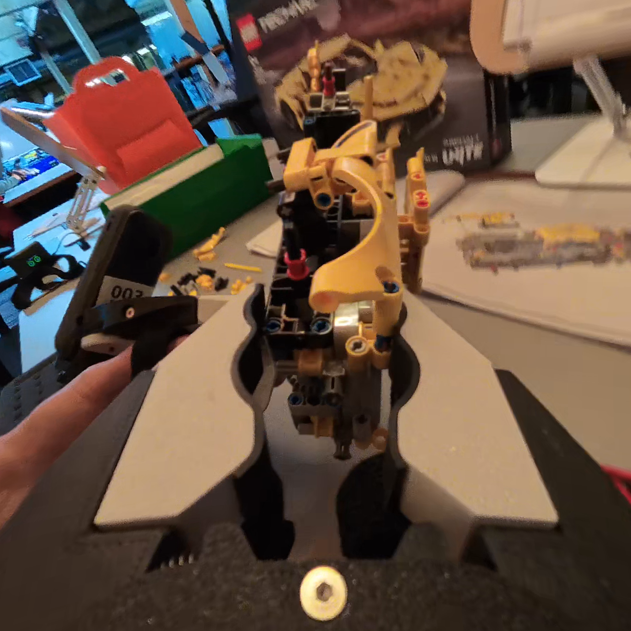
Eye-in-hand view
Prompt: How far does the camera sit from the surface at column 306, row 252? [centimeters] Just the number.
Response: 13.7

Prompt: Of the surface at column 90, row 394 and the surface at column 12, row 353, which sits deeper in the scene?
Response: surface at column 12, row 353

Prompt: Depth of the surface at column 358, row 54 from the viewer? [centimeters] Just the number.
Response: 51.5

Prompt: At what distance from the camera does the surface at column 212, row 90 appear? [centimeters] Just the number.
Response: 381.6

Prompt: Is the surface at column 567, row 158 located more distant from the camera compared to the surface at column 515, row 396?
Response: yes

